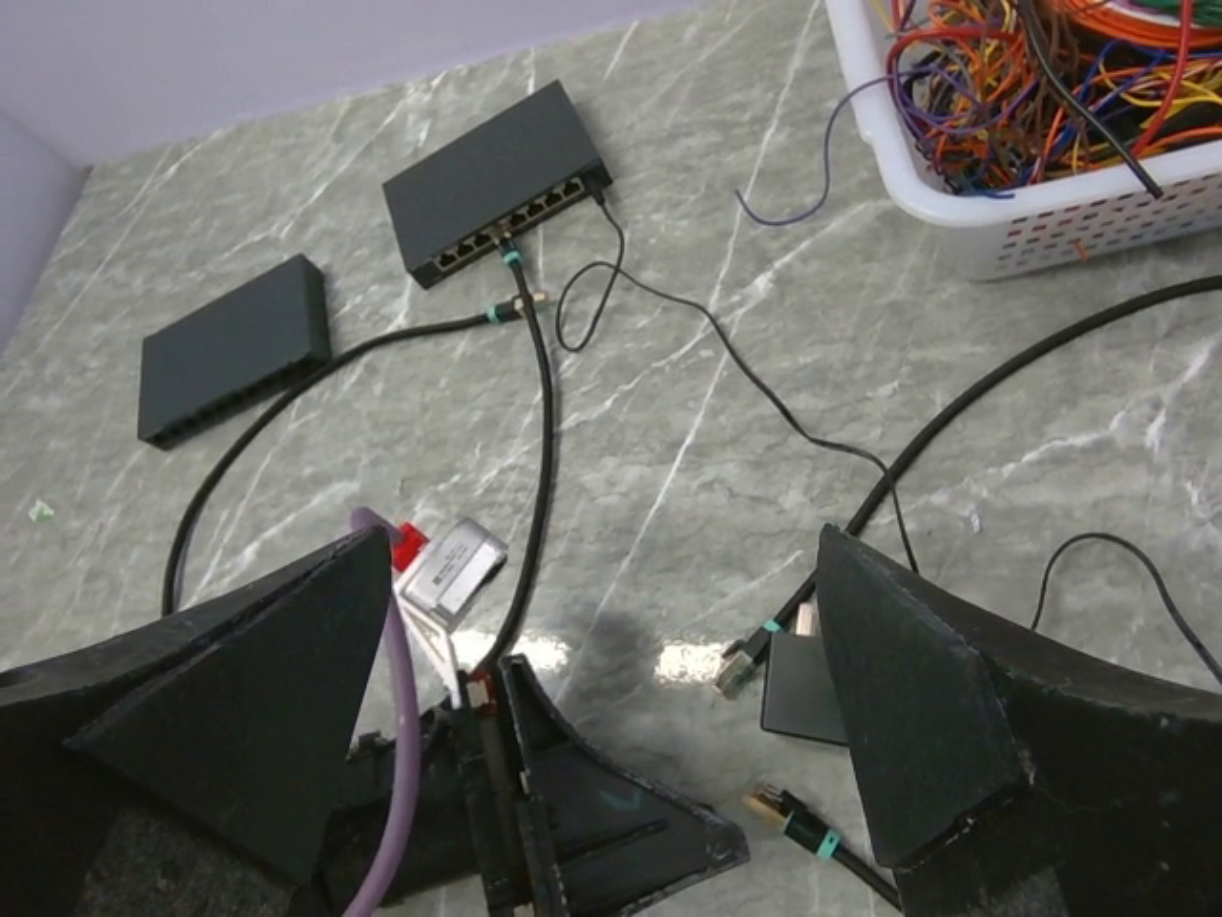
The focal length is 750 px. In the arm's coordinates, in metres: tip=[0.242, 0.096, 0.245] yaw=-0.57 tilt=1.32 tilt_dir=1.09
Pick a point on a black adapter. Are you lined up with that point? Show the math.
Black adapter: at (802, 688)
Going straight down, the gripper lands at: (786, 686)
Gap right in the picture ≈ 0.007 m
Gap up in the picture ≈ -0.002 m
Picture right, in the arm's axes = (cos(yaw), sin(yaw)) = (cos(-0.57), sin(-0.57)) = (0.842, -0.540)
Picture up, in the arm's axes = (-sin(yaw), cos(yaw)) = (0.540, 0.842)
Move = gap right * picture right + gap up * picture up = 0.007 * (0.842, -0.540) + (-0.002) * (0.540, 0.842) = (0.005, -0.005) m
Goal = tip + move = (0.242, 0.096) + (0.005, -0.005) = (0.247, 0.091) m
Distance to move = sqrt(0.005^2 + (-0.005)^2) = 0.007 m
Lined up (within 0.02 m)? 0.007 < 0.02, so yes
